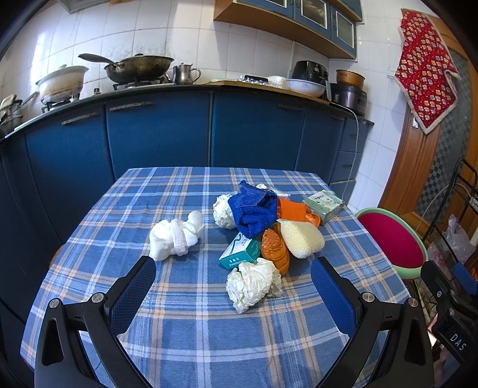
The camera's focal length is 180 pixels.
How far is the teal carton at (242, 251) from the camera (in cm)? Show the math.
Real size ≈ 4.8 cm
Opposite edges: (229, 270), (254, 237)
Apparent size = √((254 − 229)² + (270 − 237)²) = 41 px
Distance from the camera = focal length × real size / apparent size = 180 × 4.8 / 41 = 21.1 cm
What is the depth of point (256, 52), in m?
0.929
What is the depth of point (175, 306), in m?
0.171
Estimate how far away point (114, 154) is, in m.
0.525
